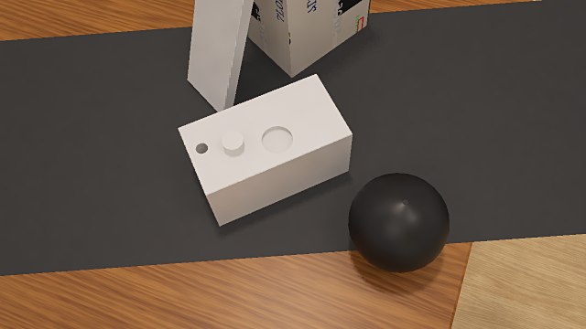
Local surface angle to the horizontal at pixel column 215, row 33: 70 degrees
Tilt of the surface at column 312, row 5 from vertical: 0 degrees
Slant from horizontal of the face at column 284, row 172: 90 degrees
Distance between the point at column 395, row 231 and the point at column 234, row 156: 11.7 cm
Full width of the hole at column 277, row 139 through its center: 2.2 cm
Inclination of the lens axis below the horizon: 62 degrees
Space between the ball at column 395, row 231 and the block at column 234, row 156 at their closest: 3.0 cm
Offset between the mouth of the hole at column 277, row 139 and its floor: 0.4 cm
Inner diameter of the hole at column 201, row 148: 0.8 cm
